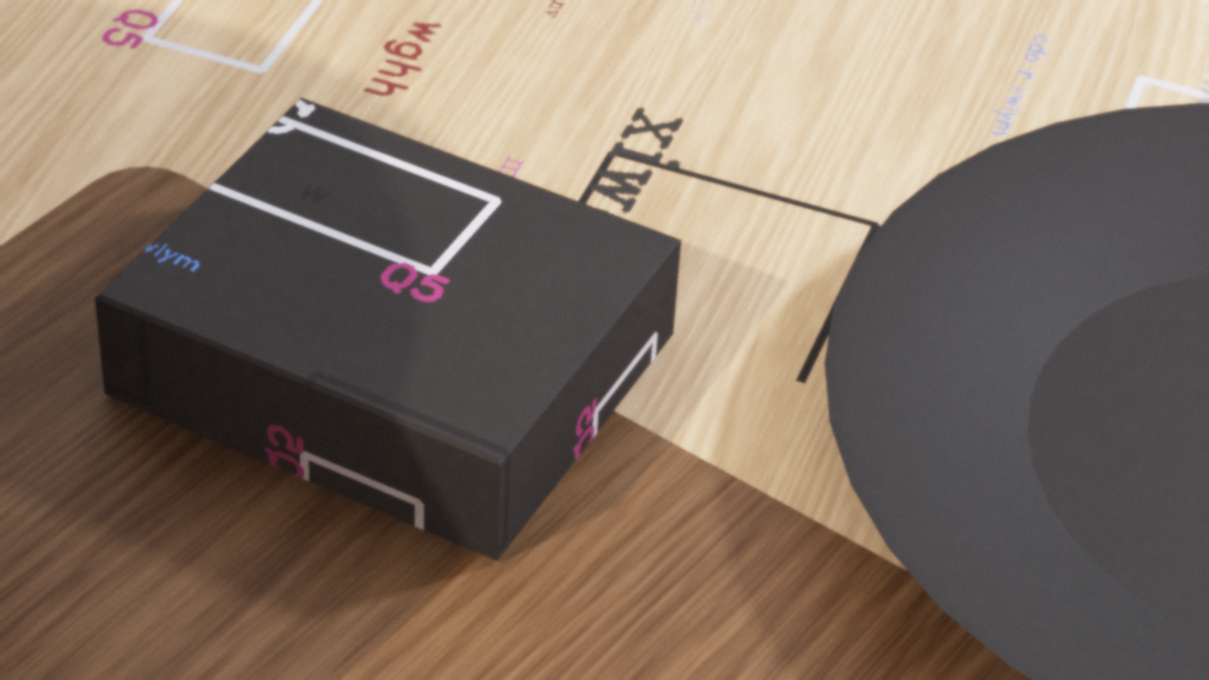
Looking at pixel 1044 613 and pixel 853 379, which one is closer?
pixel 1044 613

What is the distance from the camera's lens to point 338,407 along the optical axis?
51.8 centimetres

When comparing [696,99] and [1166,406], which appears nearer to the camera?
[1166,406]

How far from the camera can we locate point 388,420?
0.513 m

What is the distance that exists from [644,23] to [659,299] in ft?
0.384

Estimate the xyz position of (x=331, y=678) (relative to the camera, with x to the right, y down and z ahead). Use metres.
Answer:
(-0.049, 0.060, 0.501)

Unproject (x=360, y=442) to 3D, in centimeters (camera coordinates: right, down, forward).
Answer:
(-4.5, 1.9, 52.1)

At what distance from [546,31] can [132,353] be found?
15.3cm

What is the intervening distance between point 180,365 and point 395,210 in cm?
5.4

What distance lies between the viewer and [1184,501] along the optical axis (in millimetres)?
538

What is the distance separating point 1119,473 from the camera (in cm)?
54.3

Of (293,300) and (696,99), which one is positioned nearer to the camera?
(293,300)

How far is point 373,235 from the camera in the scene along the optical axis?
549mm

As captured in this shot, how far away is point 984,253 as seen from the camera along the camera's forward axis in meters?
0.576

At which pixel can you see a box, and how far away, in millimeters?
[391,323], 531 millimeters

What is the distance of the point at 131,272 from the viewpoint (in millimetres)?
538

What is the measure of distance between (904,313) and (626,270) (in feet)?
0.188

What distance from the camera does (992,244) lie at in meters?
0.578
